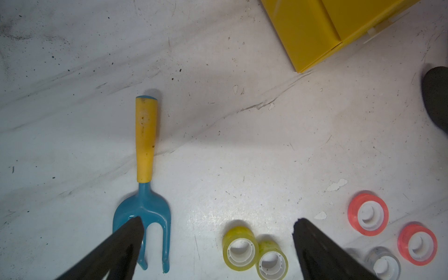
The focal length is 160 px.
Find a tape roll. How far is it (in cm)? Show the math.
Pixel: (240, 244)
Edges: (223, 249), (258, 247)
Apparent span = √((258 − 223)² + (249 − 247)²) = 35 px
True span ≈ 4.7 cm
Distance from the camera = focal length × true span / apparent span = 160 × 4.7 / 35 = 21.5 cm
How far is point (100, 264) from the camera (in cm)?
6.1
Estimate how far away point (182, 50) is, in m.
0.217
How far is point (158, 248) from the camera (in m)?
0.213
